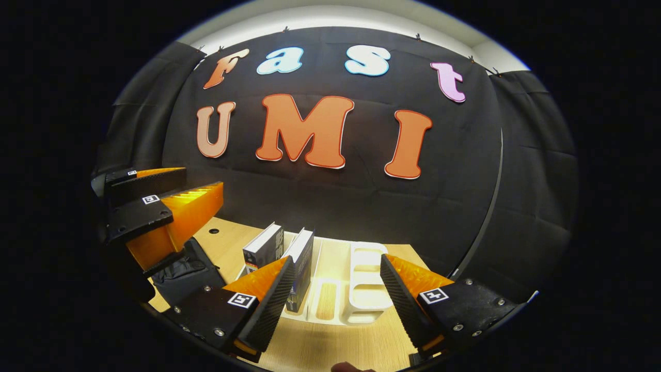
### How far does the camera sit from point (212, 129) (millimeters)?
That's 601 millimeters.

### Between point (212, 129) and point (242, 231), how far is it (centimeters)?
I'd say 59.3 centimeters.

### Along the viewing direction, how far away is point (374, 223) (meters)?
Somewhere near 0.675 meters.

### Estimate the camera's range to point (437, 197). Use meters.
0.603 meters.

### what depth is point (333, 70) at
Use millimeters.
Depth: 484 millimeters.

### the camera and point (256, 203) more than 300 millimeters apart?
Yes.

